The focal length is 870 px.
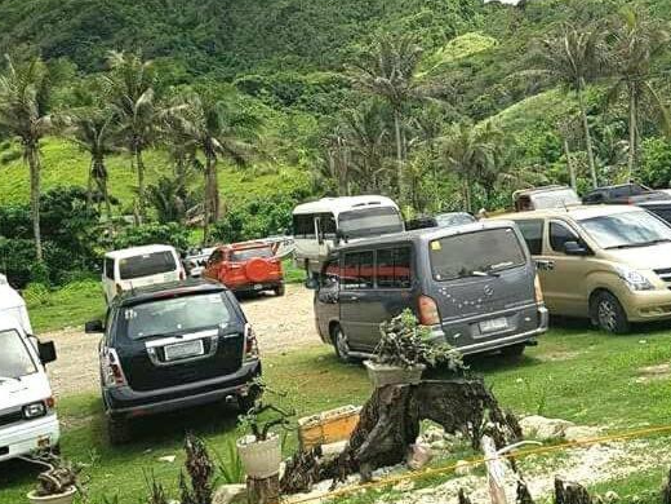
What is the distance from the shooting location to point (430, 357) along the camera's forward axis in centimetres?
722

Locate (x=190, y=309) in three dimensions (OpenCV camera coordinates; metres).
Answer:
(-1.67, 0.66, 10.33)

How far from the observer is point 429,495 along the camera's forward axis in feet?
20.6

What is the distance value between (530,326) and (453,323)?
1.12m

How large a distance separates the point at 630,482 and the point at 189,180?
188ft

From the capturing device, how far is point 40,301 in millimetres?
36867

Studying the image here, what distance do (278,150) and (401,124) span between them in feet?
61.5

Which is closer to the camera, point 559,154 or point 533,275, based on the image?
point 533,275

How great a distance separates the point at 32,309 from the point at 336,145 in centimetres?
2865

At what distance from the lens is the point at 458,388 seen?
7.19 m

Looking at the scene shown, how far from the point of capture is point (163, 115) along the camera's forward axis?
4649 centimetres

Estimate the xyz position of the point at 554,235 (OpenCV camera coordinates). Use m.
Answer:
(3.40, -0.25, 13.25)

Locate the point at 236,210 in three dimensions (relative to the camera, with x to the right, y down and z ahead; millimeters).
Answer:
(-6499, -2818, 58687)

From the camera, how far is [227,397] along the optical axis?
9958 mm

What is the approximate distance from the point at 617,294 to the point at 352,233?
49.1ft

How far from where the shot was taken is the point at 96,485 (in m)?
8.94

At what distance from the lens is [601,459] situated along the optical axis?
6352mm

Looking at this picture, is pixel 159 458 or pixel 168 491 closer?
pixel 168 491

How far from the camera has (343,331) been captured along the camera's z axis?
1285cm

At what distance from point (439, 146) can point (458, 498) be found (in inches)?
1937

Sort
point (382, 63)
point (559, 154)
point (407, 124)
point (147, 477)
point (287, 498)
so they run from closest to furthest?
point (287, 498), point (147, 477), point (382, 63), point (407, 124), point (559, 154)

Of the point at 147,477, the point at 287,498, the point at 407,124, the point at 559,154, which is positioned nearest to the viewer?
the point at 287,498

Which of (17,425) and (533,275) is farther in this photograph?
(533,275)
